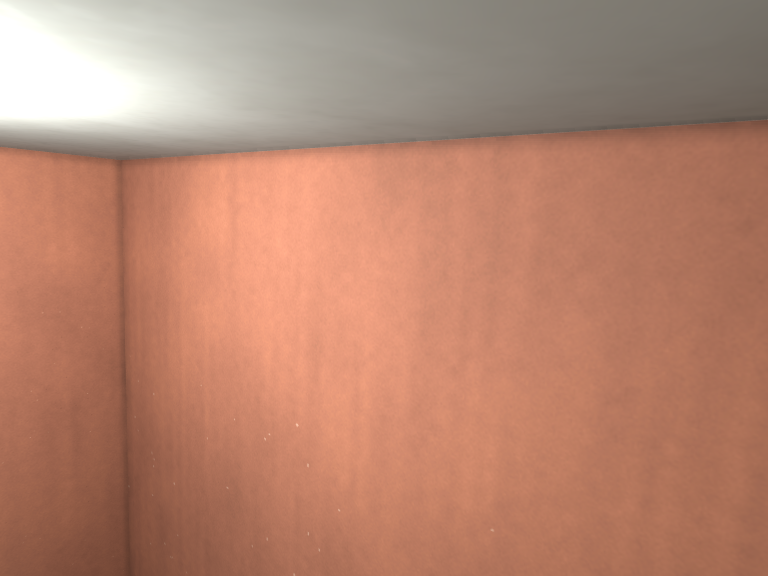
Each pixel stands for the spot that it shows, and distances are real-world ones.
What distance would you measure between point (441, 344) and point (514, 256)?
310 millimetres

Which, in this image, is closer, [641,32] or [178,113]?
[641,32]

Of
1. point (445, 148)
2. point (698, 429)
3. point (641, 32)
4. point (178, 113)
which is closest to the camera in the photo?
point (641, 32)

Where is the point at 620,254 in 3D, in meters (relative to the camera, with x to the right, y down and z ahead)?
(0.490, -0.069, 1.052)

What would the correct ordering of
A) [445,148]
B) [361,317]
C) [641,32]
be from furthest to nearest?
[361,317] > [445,148] > [641,32]

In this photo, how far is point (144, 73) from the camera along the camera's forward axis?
785mm

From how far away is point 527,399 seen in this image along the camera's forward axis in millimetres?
1205

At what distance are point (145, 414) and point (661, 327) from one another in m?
2.265

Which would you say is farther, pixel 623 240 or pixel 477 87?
pixel 623 240

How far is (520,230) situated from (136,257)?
1880mm

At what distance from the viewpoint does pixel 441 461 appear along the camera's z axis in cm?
137.4

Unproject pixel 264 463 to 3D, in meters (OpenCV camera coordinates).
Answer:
(-0.440, 0.646, 1.869)

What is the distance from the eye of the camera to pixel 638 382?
1.049 meters

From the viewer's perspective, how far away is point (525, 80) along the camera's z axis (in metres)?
0.719

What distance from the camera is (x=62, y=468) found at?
2361 millimetres

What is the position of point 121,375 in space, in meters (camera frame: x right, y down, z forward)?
(-1.296, 0.432, 2.508)

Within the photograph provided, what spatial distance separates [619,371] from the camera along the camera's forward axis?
42.17 inches

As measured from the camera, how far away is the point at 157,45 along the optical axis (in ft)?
2.113

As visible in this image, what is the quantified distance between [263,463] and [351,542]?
0.457m

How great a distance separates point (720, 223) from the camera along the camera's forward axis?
37.01 inches

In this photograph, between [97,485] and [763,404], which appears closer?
[763,404]

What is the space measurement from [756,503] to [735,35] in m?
0.847

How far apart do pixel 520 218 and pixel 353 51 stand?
2.194 ft
